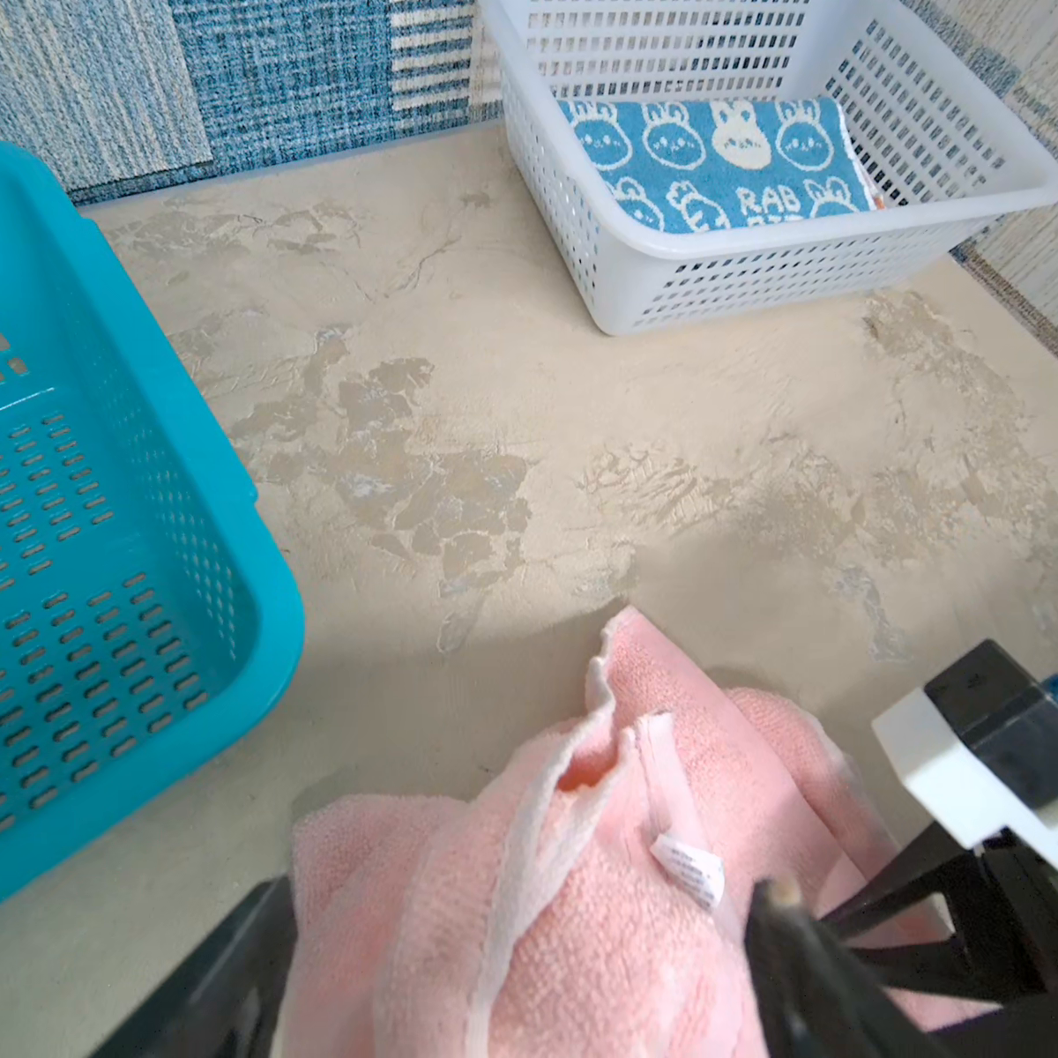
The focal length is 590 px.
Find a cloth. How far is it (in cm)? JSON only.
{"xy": [499, 927], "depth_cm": 14.8}
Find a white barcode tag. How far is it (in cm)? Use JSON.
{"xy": [693, 868], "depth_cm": 20.8}
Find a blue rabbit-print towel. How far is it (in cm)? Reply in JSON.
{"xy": [734, 163], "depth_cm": 45.2}
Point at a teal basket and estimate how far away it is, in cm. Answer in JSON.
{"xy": [5, 607], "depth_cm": 26.3}
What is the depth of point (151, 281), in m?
0.357
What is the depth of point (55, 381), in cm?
30.5
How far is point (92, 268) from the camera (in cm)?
22.5
